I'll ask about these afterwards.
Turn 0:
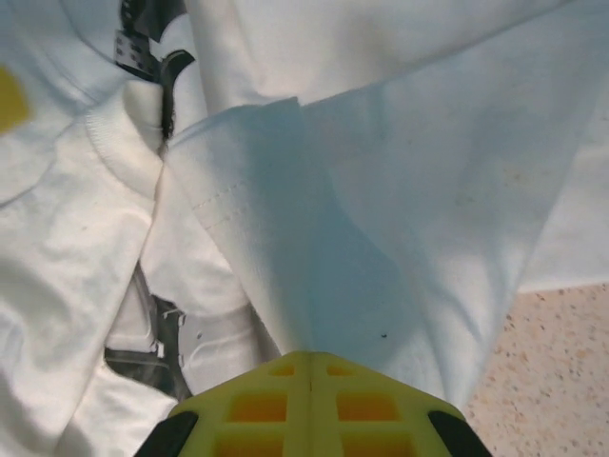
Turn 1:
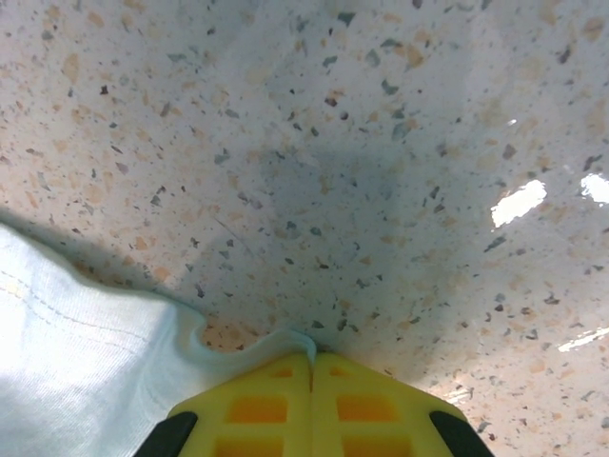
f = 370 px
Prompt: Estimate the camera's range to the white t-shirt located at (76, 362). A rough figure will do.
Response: Roughly 99 millimetres.

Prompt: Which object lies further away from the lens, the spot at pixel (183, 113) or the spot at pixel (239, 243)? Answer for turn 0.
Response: The spot at pixel (183, 113).

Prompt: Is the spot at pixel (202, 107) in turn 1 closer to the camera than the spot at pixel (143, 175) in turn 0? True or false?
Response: True.

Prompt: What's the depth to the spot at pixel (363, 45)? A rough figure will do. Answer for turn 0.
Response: Roughly 172 millimetres.

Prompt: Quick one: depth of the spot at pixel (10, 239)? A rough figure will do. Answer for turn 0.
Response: Roughly 216 millimetres.

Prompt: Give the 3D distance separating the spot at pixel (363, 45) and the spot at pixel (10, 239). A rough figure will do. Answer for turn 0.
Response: Roughly 224 millimetres.

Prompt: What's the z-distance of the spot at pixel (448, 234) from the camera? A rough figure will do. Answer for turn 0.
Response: Roughly 165 millimetres.

